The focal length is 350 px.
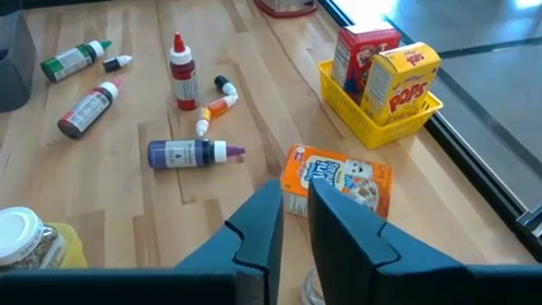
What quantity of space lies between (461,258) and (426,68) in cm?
22.0

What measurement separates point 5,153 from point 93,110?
0.404ft

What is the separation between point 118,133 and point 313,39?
1.295ft

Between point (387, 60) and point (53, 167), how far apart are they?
43.7cm

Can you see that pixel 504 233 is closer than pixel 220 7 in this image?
Yes

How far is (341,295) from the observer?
7.8 centimetres

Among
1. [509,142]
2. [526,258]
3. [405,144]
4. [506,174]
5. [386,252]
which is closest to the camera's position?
[386,252]

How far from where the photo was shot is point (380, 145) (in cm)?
49.0

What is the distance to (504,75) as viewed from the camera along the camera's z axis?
6.755ft

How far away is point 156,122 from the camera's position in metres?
0.511

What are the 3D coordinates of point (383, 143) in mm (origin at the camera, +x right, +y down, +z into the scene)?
(154, -13, 489)

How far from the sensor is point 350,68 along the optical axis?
0.469 metres

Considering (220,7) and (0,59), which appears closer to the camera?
(0,59)

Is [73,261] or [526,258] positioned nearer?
[73,261]

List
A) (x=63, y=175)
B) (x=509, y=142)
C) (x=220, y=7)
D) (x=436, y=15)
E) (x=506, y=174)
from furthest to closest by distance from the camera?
(x=436, y=15), (x=509, y=142), (x=506, y=174), (x=220, y=7), (x=63, y=175)

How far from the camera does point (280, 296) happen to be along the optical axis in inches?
14.07

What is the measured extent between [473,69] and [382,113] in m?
2.009

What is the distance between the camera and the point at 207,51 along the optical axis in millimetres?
633

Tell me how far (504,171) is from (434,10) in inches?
59.33

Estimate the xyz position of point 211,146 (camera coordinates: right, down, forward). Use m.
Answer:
(-0.075, -0.008, 0.442)

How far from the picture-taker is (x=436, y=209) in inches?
16.94

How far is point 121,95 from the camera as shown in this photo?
1.798ft

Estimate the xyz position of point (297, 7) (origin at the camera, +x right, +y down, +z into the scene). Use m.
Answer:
(0.054, -0.302, 0.721)
